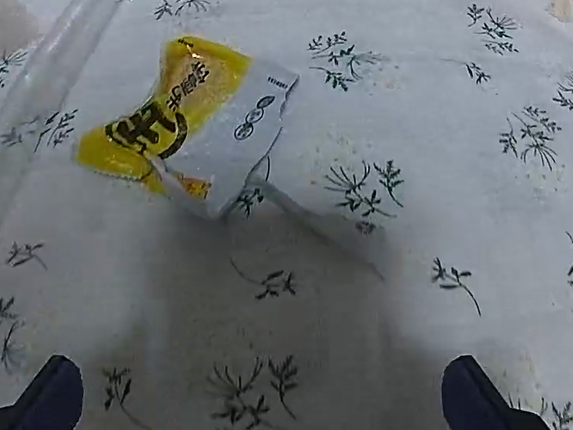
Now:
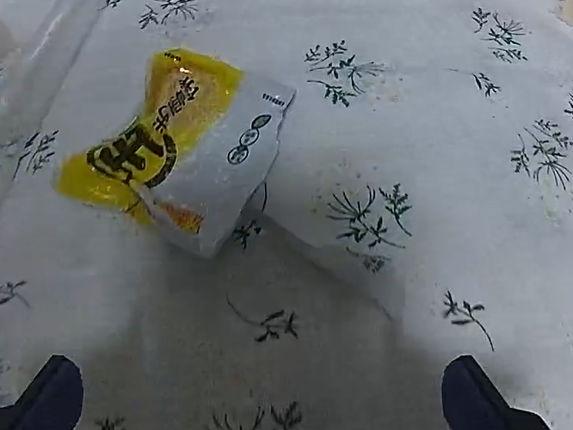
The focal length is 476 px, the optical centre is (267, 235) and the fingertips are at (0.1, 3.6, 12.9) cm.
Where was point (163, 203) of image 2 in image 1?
[174, 172]
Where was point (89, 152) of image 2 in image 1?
[107, 126]
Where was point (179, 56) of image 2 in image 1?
[191, 43]
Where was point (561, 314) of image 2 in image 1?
[547, 285]
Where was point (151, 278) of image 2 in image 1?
[161, 240]
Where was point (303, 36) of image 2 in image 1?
[307, 28]
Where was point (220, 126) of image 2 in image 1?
[229, 106]
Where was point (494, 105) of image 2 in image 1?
[484, 93]
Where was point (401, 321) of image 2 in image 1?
[393, 284]
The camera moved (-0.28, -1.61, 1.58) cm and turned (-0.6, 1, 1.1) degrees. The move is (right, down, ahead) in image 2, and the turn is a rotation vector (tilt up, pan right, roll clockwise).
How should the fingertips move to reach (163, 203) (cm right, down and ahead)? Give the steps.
In image 1: (174, 172)
Lens distortion: small
Without the rotation = (174, 172) rotated by (0.6, -1, -1.1) degrees = (164, 169)
Disparity in y = 169 − 203 = -34 px
Pixels from centre = 169 − 235 = -66 px
Depth = (focal length × move down − pixels from centre × move ahead) / disparity = (476 × (-1.61) − (-66) × 1.58) / (-34) = (-766.36 − (-104.28)) / (-34) = -662.08 / (-34) = 19.5 cm
Right of the camera = (x − centre x) × depth / focal length = (163 − 267) × 19.5 / 476 = -4.3 cm
Down from the camera = (y − centre y) × depth / focal length = (203 − 235) × 19.5 / 476 = -1.3 cm
Offset = (right, down, depth) − fingertips = (-4.3, -1.3, 19.5) − (0.1, 3.6, 12.9) = (-4.4, -4.9, 6.6) cm
Is that point where the fingertips would close? no
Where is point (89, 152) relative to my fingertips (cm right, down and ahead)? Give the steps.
In image 1: (107, 126)
Lens distortion: too large to triangulate
Depth ≈ 18.6 cm
Right of the camera ≈ -7.4 cm
Down from the camera ≈ -3.4 cm
Offset = (right, down, depth) − fingertips = (-7.4, -3.4, 18.6) − (0.1, 3.6, 12.9) = (-7.5, -7.0, 5.7) cm
Is that point where the fingertips would close? no
